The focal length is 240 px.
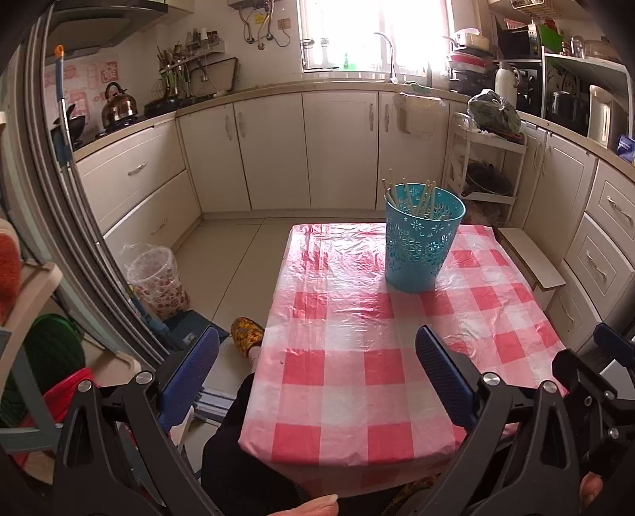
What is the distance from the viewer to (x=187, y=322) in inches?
34.45

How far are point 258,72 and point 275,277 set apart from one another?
141.1 centimetres

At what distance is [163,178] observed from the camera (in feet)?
3.554

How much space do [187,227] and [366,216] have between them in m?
1.088

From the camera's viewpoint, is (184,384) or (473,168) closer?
(184,384)

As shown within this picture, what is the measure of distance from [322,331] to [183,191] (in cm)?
131.7

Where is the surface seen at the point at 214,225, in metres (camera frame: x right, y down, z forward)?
(-0.666, -0.210, 1.492)

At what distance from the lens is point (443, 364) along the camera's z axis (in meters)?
0.081

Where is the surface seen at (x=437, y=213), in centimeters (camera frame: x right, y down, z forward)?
(21.8, -8.0, 39.5)

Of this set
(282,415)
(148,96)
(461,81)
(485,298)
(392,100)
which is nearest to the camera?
(282,415)

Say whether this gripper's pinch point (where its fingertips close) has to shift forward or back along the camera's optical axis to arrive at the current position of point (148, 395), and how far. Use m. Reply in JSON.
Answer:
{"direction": "back", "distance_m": 0.074}

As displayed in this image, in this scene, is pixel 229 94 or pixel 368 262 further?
pixel 229 94

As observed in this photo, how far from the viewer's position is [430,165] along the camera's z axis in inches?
44.20

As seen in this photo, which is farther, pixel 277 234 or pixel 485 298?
pixel 277 234

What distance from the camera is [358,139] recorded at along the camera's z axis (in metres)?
1.112

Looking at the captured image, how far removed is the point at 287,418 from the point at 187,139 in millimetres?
1459

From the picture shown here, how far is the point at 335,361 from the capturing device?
31.6 cm

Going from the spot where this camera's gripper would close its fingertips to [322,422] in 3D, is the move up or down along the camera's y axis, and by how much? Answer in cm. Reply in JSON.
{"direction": "down", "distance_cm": 16.3}

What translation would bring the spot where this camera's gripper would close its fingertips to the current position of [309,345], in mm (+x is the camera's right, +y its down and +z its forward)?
(-9, 92, 209)

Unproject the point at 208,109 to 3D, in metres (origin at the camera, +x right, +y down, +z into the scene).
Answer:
(-0.581, -0.801, 1.052)

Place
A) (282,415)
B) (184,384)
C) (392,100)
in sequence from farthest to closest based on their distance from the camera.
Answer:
(392,100)
(282,415)
(184,384)

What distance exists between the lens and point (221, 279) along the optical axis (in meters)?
1.104

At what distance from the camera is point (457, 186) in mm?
1007

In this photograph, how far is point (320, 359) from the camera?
1.046ft

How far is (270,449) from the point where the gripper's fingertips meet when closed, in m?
0.212

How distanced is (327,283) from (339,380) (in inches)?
7.29

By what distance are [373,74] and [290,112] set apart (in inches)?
30.19
